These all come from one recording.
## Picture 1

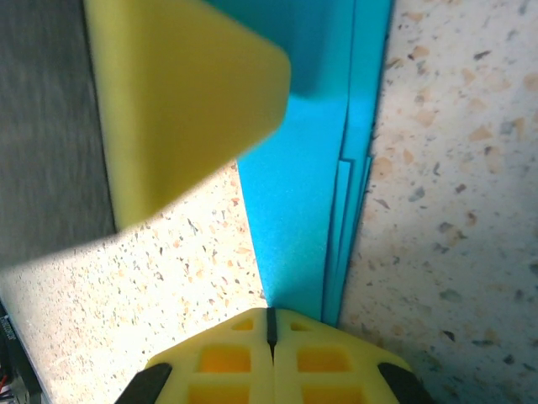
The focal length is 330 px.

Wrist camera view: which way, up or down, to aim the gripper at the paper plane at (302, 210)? Shift up.
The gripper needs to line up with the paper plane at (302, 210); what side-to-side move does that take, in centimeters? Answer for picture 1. Something like 0.7 cm to the right.
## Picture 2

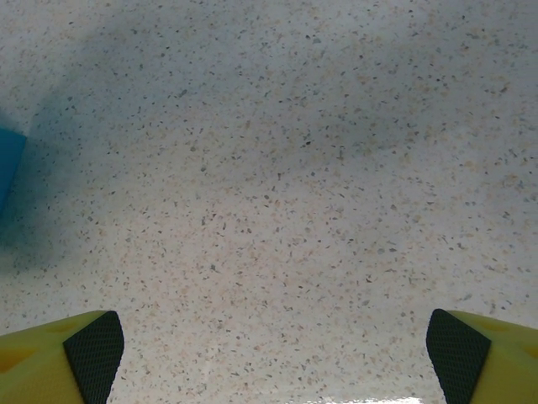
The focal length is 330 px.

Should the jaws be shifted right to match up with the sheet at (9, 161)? no
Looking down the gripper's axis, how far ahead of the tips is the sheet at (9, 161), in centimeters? 19.5 cm along the approach axis.
